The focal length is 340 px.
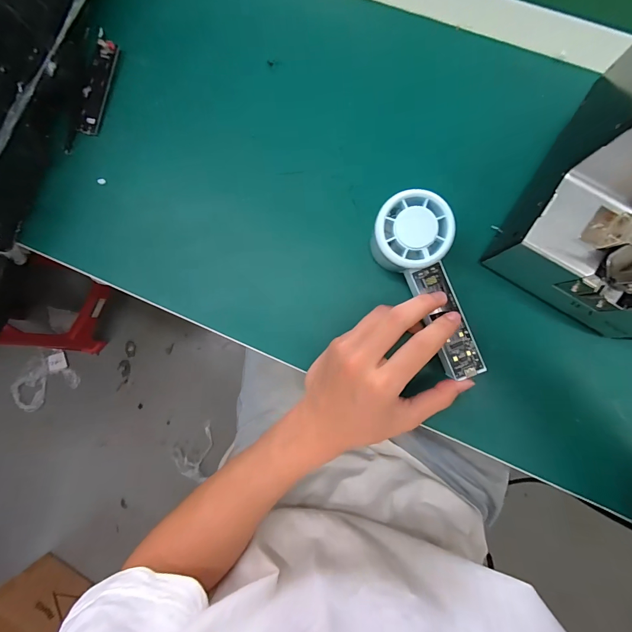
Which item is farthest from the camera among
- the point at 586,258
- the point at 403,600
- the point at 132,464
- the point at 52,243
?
the point at 132,464

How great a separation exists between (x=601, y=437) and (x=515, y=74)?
32.8 cm

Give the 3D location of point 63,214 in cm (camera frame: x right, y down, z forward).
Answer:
(-25.7, -10.3, 34.8)

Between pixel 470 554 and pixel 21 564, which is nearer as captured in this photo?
pixel 470 554

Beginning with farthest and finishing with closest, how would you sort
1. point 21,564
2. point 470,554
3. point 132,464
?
point 21,564 > point 132,464 > point 470,554

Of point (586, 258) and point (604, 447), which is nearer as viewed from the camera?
point (586, 258)

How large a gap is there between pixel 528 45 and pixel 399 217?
8.72 inches

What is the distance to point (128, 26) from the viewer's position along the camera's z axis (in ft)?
1.139

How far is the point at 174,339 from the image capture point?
104.1 centimetres

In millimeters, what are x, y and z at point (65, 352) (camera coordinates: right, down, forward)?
(-811, 118, 1110)

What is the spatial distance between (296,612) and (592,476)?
268 millimetres

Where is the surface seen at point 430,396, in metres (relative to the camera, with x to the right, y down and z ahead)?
(0.092, 0.064, 0.275)

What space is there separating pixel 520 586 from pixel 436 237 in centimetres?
28.9

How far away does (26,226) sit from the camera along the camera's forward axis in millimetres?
349

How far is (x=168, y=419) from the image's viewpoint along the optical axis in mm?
1085

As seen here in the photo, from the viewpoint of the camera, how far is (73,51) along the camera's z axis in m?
0.333

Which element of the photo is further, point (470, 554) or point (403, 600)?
point (470, 554)

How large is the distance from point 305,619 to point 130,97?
0.487m

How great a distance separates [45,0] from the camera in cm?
30.7

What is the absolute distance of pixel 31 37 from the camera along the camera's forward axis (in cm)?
30.3

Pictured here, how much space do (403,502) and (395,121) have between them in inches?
16.56

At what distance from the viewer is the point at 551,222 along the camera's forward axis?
227 millimetres

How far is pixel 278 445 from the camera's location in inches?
11.76
